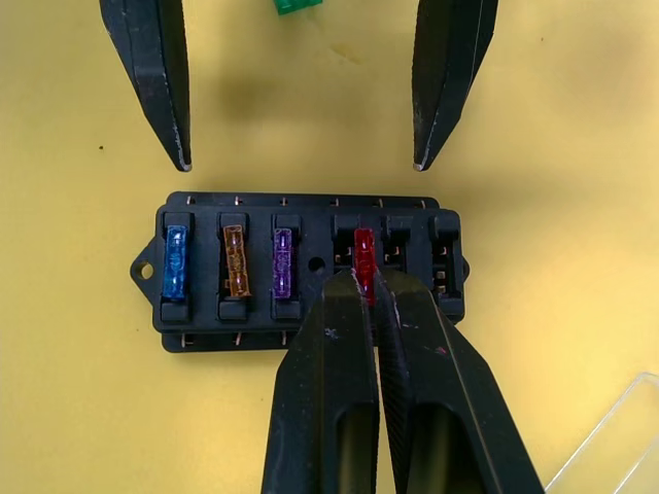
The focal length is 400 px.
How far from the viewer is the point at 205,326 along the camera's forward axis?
0.371 feet

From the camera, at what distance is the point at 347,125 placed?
156mm

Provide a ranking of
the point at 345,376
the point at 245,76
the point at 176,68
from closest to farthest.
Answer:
the point at 345,376 < the point at 176,68 < the point at 245,76

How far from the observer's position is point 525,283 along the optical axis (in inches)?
6.16

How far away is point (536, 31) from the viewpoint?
0.17 metres

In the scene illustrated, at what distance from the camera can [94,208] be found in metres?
0.14

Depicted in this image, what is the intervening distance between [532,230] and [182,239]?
0.428 ft

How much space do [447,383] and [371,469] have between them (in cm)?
1.8

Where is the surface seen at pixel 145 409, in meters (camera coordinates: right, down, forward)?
(-0.060, 0.054, 0.130)

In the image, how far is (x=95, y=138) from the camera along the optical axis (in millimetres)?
138

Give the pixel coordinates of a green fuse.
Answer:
(297,5)

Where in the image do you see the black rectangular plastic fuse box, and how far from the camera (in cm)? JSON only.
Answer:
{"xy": [307, 279], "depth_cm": 11.6}

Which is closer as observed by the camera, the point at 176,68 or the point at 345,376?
the point at 345,376

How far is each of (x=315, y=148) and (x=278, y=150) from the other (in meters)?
0.01

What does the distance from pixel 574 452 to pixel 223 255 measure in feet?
0.48

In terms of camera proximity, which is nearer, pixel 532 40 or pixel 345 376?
pixel 345 376

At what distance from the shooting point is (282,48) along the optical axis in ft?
0.51

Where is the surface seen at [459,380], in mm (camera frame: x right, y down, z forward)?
(20, 21, 62)

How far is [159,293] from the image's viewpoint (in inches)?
4.46
